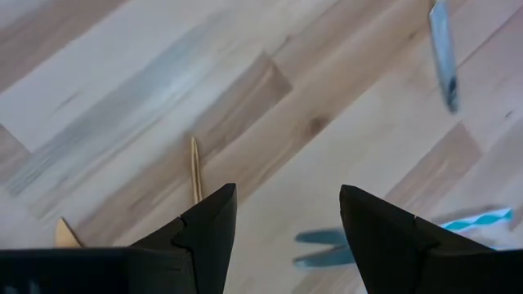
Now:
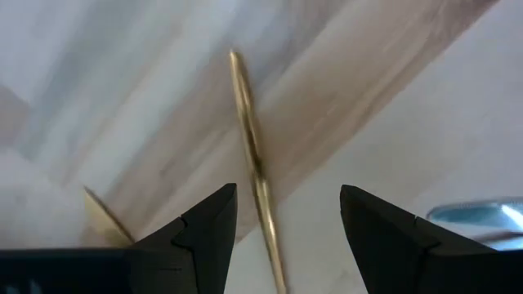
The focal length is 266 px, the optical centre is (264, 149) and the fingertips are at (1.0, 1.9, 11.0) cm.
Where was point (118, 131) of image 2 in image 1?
[102, 177]
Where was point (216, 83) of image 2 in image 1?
[178, 154]
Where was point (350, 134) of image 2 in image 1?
[254, 188]
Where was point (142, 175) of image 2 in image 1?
[113, 209]
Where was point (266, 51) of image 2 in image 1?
[211, 139]
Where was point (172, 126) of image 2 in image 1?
[145, 177]
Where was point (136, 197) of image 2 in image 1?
[104, 225]
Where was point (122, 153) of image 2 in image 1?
[101, 192]
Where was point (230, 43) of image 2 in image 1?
[189, 134]
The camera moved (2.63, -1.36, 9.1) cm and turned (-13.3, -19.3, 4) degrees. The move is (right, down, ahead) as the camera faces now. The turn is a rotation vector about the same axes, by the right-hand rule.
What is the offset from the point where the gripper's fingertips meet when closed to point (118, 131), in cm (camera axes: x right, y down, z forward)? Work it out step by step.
In image 1: (102, 177)
Lens distortion: small
With the camera's turn undone = (102, 177) rotated by (13.3, 19.3, -4) degrees = (208, 122)
Shift in x = 208 - 118 = 90 px
Pixels from centre = 208 - 264 = -56 px
Depth = (focal length · move right - pixels from centre · move ahead) / shift = (266 · 2.63 - (-56) · 9.1) / 90 = (699.58 - (-509.6)) / 90 = 1209.18 / 90 = 13.4 cm
Right of the camera = (x - centre x) · depth / focal length = (118 - 264) · 13.4 / 266 = -7.4 cm
Down from the camera = (y - centre y) · depth / focal length = (131 - 149) · 13.4 / 266 = -0.9 cm
Offset = (right, down, depth) - fingertips = (-7.4, -0.9, 13.4) - (1.0, 1.9, 11.0) = (-8.4, -2.8, 2.4) cm
Between the fingers? no
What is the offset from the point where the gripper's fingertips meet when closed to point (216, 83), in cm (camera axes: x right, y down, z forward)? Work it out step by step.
In image 1: (178, 154)
Lens distortion: small
With the camera's turn undone = (178, 154) rotated by (13.3, 19.3, -4) degrees = (268, 95)
Shift in x = 268 - 216 = 52 px
Pixels from centre = 268 - 264 = 4 px
Depth = (focal length · move right - pixels from centre · move ahead) / shift = (266 · 2.63 - 4 · 9.1) / 52 = (699.58 - 36.4) / 52 = 663.18 / 52 = 12.8 cm
Right of the camera = (x - centre x) · depth / focal length = (216 - 264) · 12.8 / 266 = -2.3 cm
Down from the camera = (y - centre y) · depth / focal length = (83 - 149) · 12.8 / 266 = -3.2 cm
Offset = (right, down, depth) - fingertips = (-2.3, -3.2, 12.8) - (1.0, 1.9, 11.0) = (-3.3, -5.1, 1.8) cm
Between the fingers? no
